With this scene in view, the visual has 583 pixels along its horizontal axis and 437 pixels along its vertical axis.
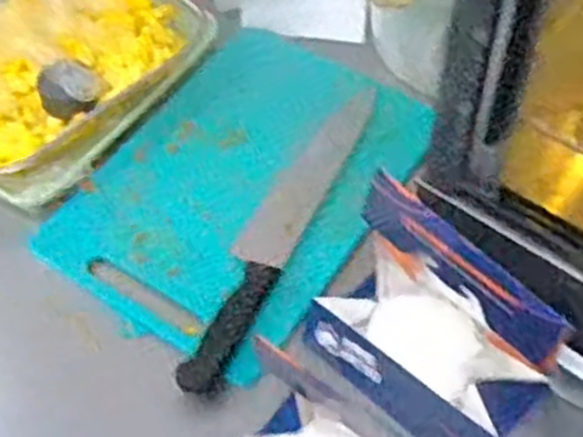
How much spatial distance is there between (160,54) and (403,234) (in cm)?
37.7

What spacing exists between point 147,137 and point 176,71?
0.08 meters

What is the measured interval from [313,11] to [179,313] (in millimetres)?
367

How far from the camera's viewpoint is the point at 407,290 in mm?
712

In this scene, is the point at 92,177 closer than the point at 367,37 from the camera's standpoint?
Yes

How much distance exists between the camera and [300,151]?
819 mm

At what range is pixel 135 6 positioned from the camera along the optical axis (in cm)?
91.9

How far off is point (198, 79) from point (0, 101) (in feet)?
0.65

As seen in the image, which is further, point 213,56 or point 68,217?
point 213,56

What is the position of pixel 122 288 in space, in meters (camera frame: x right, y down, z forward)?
(-0.149, 0.061, 0.755)

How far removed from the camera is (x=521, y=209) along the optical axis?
59.6 centimetres

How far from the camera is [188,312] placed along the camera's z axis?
73.4 centimetres

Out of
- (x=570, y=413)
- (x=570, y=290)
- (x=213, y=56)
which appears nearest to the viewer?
(x=570, y=290)

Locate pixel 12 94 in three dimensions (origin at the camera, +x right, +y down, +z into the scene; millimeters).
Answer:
(-270, -121, 830)

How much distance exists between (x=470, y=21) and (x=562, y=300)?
8.40 inches

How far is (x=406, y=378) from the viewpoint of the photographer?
665 mm

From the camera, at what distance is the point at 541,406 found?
704 millimetres

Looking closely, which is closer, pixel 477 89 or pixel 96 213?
pixel 477 89

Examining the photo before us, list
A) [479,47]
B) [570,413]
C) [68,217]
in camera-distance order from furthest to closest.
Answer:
[68,217]
[570,413]
[479,47]

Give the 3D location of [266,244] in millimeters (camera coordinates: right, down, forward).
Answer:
(-22, 23, 766)

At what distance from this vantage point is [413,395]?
66.2 centimetres

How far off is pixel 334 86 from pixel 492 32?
35.7cm

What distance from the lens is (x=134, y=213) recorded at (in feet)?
2.60
